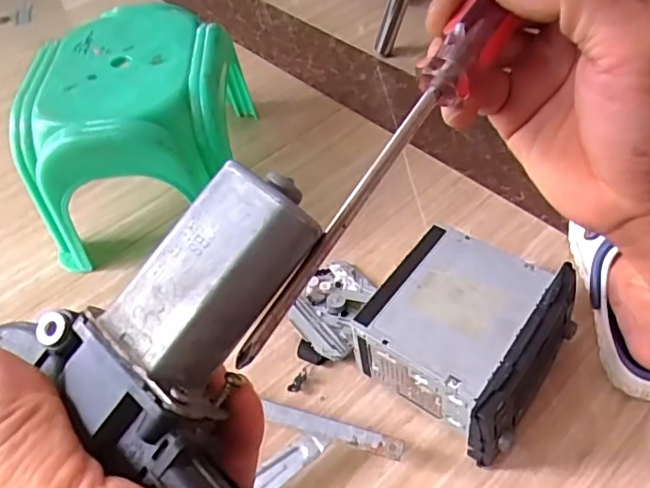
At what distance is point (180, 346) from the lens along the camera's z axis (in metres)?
0.172

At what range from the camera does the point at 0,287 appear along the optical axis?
2.728 feet

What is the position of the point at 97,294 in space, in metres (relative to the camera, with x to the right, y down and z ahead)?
(-0.310, 0.068, 0.828)

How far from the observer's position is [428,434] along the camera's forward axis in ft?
2.159

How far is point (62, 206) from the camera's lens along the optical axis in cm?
74.4

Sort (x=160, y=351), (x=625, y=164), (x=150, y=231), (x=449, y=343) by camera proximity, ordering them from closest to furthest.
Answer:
(x=160, y=351)
(x=625, y=164)
(x=449, y=343)
(x=150, y=231)

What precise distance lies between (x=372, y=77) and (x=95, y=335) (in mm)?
910

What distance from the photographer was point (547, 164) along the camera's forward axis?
245 millimetres

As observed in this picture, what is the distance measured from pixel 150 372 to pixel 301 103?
0.877 m

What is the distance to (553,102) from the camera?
24.3 centimetres

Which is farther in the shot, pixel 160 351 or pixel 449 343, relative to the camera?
pixel 449 343

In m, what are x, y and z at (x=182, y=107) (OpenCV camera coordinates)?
(-0.170, -0.165, 0.708)

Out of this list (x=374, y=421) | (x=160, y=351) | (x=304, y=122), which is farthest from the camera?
(x=304, y=122)

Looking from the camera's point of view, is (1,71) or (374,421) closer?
(374,421)

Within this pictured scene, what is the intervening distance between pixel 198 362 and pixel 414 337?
44.9 cm

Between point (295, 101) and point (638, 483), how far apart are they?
2.451 ft

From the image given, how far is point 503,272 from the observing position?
2.128 ft

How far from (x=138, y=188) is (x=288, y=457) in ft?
1.571

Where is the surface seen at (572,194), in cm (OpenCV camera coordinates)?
(10.5, -2.1, 24.0)

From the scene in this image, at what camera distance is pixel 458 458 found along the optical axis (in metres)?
0.636

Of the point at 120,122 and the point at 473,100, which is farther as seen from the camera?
the point at 120,122

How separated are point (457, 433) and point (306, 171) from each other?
1.401 ft

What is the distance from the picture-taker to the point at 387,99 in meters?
1.001
